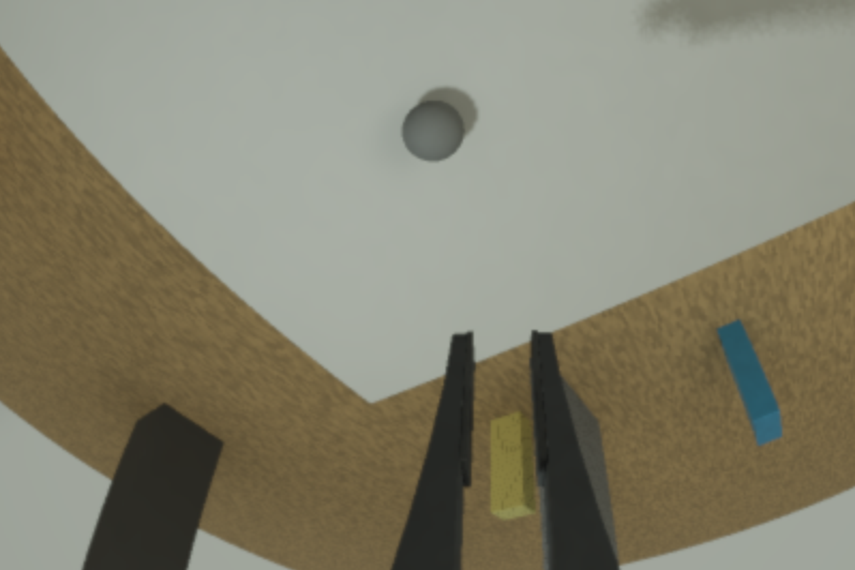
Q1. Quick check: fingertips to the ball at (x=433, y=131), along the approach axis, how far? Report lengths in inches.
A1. 7 inches.

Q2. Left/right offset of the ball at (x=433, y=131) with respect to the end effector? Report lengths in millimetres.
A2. Left: 38 millimetres.

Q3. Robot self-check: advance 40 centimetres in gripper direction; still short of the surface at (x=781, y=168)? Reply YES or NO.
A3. NO.

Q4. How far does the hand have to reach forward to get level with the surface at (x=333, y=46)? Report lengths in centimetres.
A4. 22 centimetres.

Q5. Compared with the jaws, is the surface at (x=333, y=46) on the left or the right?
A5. Left.

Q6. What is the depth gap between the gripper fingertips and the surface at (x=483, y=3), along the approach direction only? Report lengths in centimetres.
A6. 22 centimetres.

